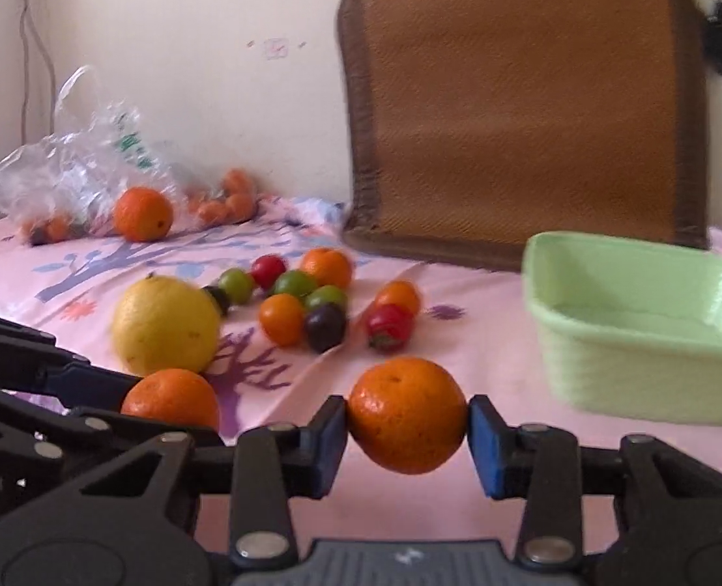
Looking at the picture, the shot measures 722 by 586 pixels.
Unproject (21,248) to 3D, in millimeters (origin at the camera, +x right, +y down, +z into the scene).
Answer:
(-436, -55, 509)

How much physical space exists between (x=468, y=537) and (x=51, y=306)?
14.39 inches

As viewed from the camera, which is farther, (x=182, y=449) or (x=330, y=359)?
(x=330, y=359)

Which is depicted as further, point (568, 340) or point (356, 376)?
point (356, 376)

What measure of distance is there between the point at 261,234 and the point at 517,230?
0.281 m

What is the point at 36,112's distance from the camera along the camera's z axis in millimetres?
757

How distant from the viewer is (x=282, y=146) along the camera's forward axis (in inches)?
23.55

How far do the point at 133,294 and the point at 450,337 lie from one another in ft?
0.635

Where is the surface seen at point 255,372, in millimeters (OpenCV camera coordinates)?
(-60, 45, 270)

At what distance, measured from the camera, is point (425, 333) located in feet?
1.022

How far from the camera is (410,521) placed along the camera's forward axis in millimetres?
172

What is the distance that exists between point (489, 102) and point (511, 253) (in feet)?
0.527

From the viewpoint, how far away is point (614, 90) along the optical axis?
1.307 ft

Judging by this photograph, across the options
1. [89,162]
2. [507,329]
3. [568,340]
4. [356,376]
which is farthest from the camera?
[89,162]

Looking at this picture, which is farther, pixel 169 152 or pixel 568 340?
pixel 169 152

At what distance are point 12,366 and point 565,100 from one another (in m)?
0.488

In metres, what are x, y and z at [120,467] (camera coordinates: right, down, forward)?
(-0.044, 0.031, 0.076)

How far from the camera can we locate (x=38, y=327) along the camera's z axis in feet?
1.044

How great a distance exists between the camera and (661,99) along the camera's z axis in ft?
1.247

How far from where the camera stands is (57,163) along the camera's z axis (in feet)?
1.873

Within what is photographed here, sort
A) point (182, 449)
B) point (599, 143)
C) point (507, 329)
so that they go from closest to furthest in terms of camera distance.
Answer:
point (182, 449) → point (507, 329) → point (599, 143)

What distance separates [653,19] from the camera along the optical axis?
0.353 metres

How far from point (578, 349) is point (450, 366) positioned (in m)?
0.084
